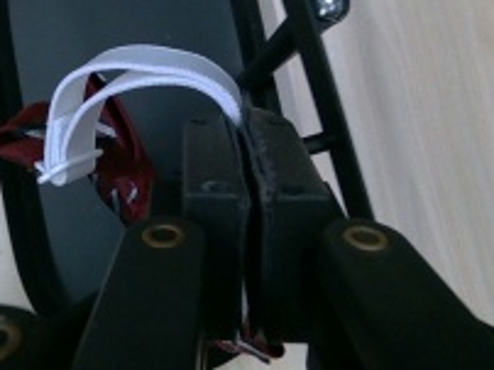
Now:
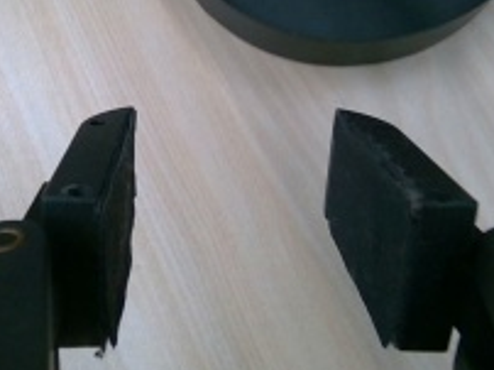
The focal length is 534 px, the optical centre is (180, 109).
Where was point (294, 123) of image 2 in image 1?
out of view
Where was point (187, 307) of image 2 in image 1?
out of view
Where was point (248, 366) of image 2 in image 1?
out of view
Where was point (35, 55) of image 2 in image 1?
out of view
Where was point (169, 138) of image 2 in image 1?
out of view
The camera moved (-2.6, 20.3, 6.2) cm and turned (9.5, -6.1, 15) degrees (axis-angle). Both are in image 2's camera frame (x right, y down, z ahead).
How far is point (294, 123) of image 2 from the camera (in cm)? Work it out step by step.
Match in image 1: out of view, so can't triangulate
Estimated depth ≈ 21.2 cm
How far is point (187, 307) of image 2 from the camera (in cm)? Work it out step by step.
Match in image 1: out of view, so can't triangulate
Estimated depth ≈ 20.1 cm
